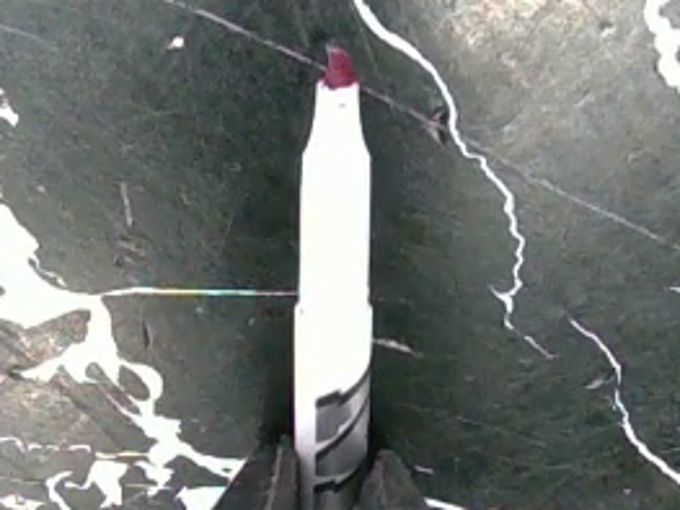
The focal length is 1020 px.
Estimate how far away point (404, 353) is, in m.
0.140
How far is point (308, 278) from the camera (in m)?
0.133
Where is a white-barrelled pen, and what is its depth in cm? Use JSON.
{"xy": [334, 267], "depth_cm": 13.2}
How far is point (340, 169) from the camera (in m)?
0.125
